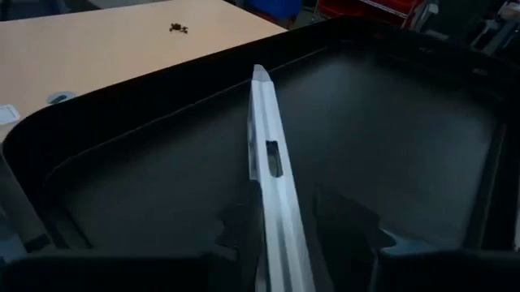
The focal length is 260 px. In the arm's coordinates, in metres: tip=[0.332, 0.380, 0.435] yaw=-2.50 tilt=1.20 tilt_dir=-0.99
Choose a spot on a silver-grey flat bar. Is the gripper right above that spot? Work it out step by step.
Silver-grey flat bar: at (266, 154)
Where the gripper would land: (286, 194)
Offset right in the picture ≈ -0.008 m
Offset up in the picture ≈ 0.019 m
Picture right, in the arm's axes = (cos(yaw), sin(yaw)) = (cos(-2.50), sin(-2.50)) = (-0.801, -0.598)
Picture up, in the arm's axes = (-sin(yaw), cos(yaw)) = (0.598, -0.801)
Move = offset right * picture right + offset up * picture up = -0.008 * (-0.801, -0.598) + 0.019 * (0.598, -0.801) = (0.018, -0.010) m
Goal = tip + move = (0.332, 0.380) + (0.018, -0.010) = (0.350, 0.370) m
Length of the move = sqrt(0.018^2 + (-0.010)^2) = 0.021 m
Lined up (within 0.02 m)? 0.021 >= 0.02, so no
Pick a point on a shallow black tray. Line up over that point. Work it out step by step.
Shallow black tray: at (422, 122)
Where the gripper would land: (286, 194)
Offset right in the picture ≈ 0.141 m
Offset up in the picture ≈ 0.124 m
Picture right, in the arm's axes = (cos(yaw), sin(yaw)) = (cos(-2.50), sin(-2.50)) = (-0.801, -0.598)
Picture up, in the arm's axes = (-sin(yaw), cos(yaw)) = (0.598, -0.801)
Move = offset right * picture right + offset up * picture up = 0.141 * (-0.801, -0.598) + 0.124 * (0.598, -0.801) = (-0.039, -0.184) m
Goal = tip + move = (0.332, 0.380) + (-0.039, -0.184) = (0.293, 0.196) m
Length of the move = sqrt((-0.039)^2 + (-0.184)^2) = 0.188 m
Already lined up (within 0.02 m)? 0.188 >= 0.02, so no
